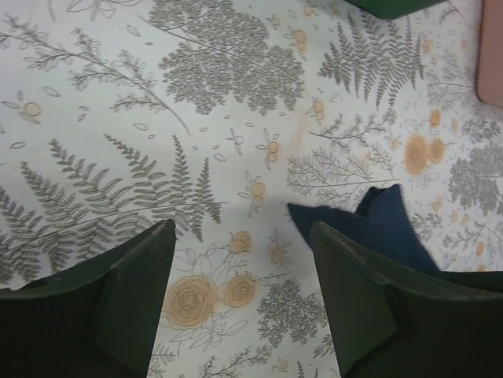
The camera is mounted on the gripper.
Measured against the claw, the navy cloth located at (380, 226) lies right.
The axial distance from the jaws to the navy cloth is 1 centimeter.
